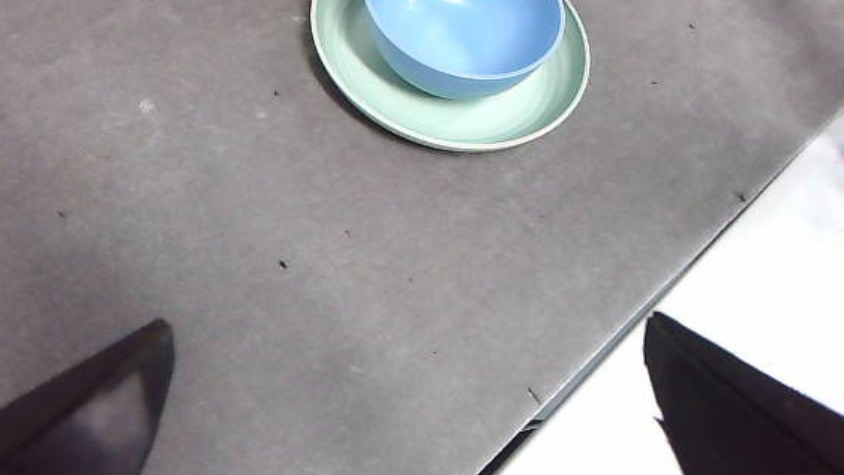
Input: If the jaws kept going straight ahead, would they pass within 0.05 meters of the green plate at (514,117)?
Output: no
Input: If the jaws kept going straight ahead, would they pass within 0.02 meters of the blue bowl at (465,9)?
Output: no
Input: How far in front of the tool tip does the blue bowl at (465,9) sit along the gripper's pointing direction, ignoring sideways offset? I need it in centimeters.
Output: approximately 40.8 centimeters
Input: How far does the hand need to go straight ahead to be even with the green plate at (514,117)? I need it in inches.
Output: approximately 13.8 inches
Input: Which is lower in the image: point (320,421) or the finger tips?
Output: point (320,421)
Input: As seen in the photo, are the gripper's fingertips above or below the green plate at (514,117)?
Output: below
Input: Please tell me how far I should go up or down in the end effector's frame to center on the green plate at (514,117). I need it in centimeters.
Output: 5.9 centimeters down
